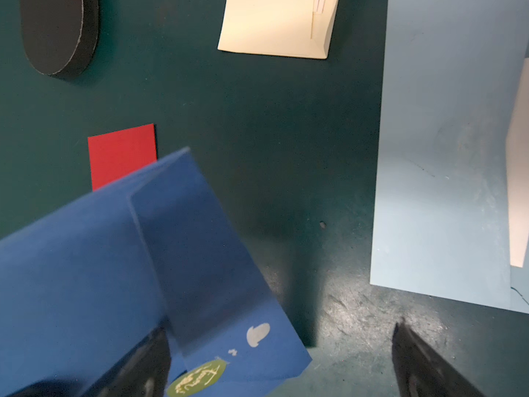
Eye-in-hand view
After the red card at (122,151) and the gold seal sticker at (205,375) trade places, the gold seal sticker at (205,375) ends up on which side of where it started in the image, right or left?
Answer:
left
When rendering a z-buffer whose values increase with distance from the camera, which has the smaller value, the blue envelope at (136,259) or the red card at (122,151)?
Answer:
the blue envelope
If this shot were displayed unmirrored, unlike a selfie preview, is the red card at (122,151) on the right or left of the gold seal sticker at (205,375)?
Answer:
left
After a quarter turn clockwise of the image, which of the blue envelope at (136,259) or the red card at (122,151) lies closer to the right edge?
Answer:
the red card
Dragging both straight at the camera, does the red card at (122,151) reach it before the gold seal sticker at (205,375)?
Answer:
no
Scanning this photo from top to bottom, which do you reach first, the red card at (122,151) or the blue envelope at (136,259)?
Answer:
the red card
